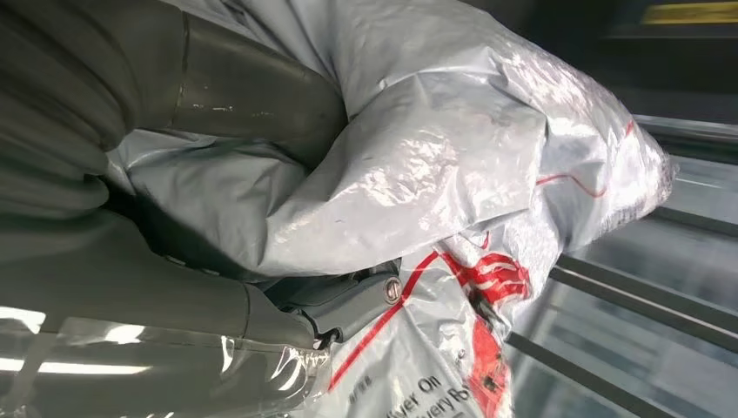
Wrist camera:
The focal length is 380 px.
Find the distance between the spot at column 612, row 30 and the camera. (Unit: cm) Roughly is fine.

34

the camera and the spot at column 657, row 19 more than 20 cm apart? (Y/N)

Y

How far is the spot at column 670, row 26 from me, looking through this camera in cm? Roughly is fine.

31

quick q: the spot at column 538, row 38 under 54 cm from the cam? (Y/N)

Y

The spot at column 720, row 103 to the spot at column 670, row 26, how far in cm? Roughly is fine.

8

